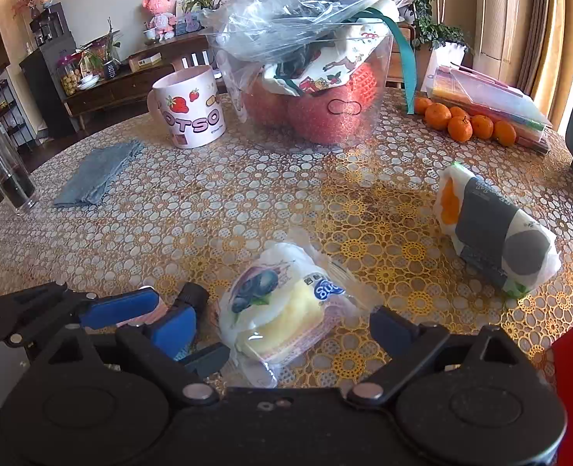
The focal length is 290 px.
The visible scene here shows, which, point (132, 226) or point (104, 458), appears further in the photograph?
point (132, 226)

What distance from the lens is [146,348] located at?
0.07m

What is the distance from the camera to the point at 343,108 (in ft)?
0.90

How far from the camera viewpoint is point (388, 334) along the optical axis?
0.11 m

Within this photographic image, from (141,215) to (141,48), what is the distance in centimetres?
205.1

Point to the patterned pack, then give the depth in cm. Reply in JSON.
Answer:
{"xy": [495, 233], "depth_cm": 15.3}

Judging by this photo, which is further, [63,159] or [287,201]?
[63,159]

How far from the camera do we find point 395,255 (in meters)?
0.21

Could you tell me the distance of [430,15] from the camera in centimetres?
107.8

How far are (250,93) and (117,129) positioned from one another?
336 millimetres

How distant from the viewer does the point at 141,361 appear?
63mm

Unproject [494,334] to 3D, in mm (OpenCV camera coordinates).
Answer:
(68, 32, 72)

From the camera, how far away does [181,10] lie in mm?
1394

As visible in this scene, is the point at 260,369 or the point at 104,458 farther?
the point at 260,369

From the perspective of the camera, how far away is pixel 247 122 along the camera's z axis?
0.34 m

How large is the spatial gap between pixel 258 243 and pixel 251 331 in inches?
4.12

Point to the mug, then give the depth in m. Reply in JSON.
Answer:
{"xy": [191, 109], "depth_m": 0.316}

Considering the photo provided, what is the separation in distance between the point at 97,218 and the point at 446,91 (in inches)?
19.13

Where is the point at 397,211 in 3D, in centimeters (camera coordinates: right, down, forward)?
(9.9, -1.9, 24.4)
